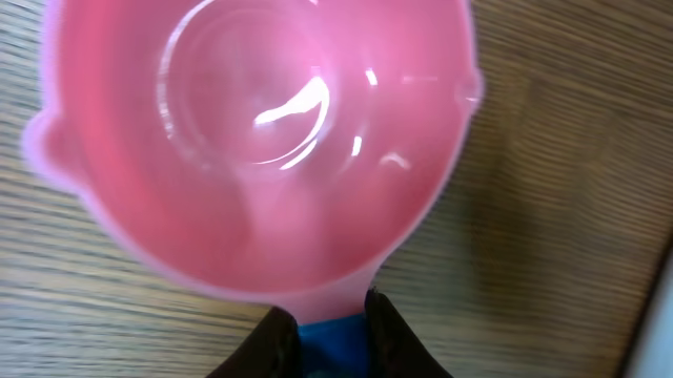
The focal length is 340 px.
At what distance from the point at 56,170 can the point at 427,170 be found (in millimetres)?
101

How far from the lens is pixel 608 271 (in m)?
0.13

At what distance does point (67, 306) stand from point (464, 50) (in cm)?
13.0

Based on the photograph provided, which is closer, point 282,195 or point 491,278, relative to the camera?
point 282,195

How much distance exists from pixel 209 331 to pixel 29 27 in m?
0.09

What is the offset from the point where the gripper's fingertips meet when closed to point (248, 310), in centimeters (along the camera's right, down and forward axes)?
(-2.5, 0.2, 0.6)

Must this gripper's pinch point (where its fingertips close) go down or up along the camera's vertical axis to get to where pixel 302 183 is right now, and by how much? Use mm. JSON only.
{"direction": "up", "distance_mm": 36}

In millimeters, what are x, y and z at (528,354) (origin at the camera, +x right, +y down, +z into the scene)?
(73, 63, 128)

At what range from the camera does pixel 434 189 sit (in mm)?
107

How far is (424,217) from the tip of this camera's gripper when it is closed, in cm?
4.0

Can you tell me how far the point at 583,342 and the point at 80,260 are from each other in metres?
0.18

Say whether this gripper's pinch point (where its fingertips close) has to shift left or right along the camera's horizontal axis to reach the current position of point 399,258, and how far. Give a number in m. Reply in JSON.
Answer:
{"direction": "right", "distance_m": 0.021}

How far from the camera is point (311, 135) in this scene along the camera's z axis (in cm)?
9.5

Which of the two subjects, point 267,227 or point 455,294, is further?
point 455,294

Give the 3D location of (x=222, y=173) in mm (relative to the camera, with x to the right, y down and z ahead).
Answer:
(-31, -5, 94)

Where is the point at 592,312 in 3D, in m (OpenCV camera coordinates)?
(0.100, 0.048, 0.132)

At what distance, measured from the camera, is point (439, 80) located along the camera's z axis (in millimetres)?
94

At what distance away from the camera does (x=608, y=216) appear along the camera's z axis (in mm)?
126

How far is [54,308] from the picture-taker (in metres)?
0.09

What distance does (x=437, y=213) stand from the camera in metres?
0.11

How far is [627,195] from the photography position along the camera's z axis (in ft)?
0.41

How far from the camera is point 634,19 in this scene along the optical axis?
0.375ft

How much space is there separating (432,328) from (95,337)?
0.337ft

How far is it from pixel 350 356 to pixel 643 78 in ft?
0.45

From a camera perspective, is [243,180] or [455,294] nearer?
[243,180]
